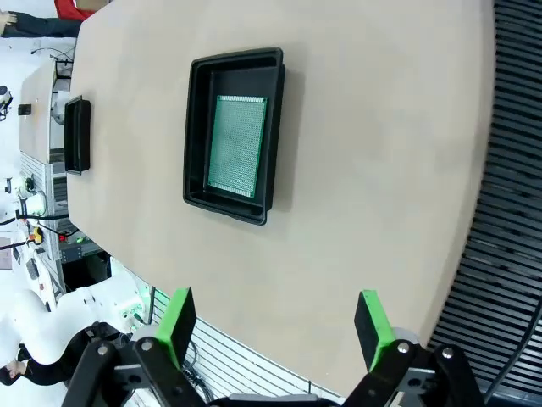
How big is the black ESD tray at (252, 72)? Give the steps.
True size ~ 19.1 cm
Opposite edges: (224, 214), (239, 52)
Size in the image = sqrt((239 - 224)**2 + (214 - 52)**2) = 163 px
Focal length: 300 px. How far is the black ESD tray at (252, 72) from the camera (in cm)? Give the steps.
Depth = focal length * true size / size in the image = 300 * 19.1 / 163 = 35.2 cm
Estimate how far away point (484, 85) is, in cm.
20.5
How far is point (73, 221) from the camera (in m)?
0.76
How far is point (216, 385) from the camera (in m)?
0.71
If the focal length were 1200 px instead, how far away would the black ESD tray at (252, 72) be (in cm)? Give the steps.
Depth = focal length * true size / size in the image = 1200 * 19.1 / 163 = 140.6 cm
